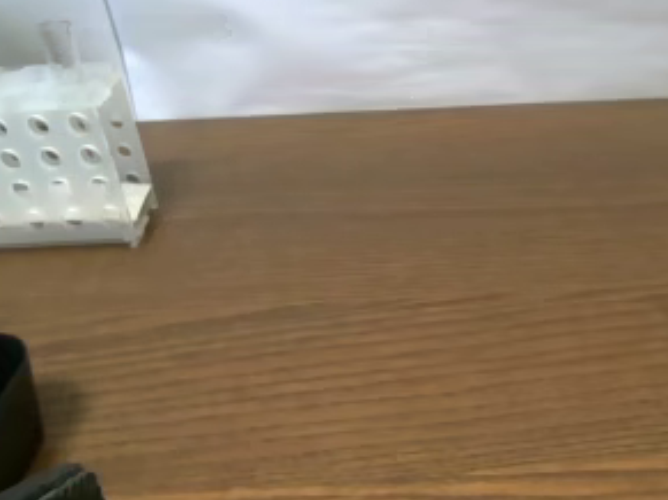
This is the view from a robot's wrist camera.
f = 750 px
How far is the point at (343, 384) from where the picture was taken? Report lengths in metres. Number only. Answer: 0.354
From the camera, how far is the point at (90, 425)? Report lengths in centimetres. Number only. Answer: 35.3
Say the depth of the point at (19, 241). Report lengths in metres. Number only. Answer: 0.486
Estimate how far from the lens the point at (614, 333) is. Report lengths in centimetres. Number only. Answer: 35.7
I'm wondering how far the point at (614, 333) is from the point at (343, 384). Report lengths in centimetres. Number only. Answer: 13.6
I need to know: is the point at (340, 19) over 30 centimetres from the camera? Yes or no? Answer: yes
